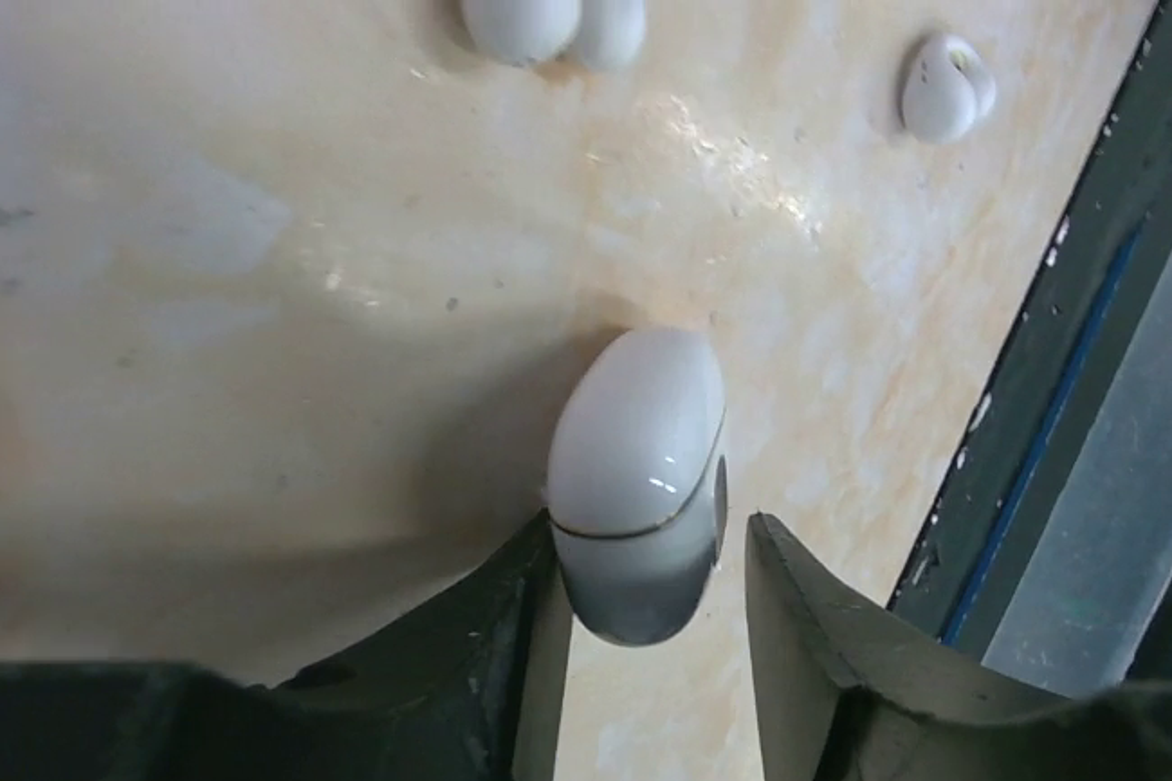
**Question:** How long does the white charging case at x=639, y=442 measure from end to end, in cm?
**Answer:** 5.2

**Question:** How far from the camera would you say the white charging case at x=639, y=442 is, in cm?
**Answer:** 11.5

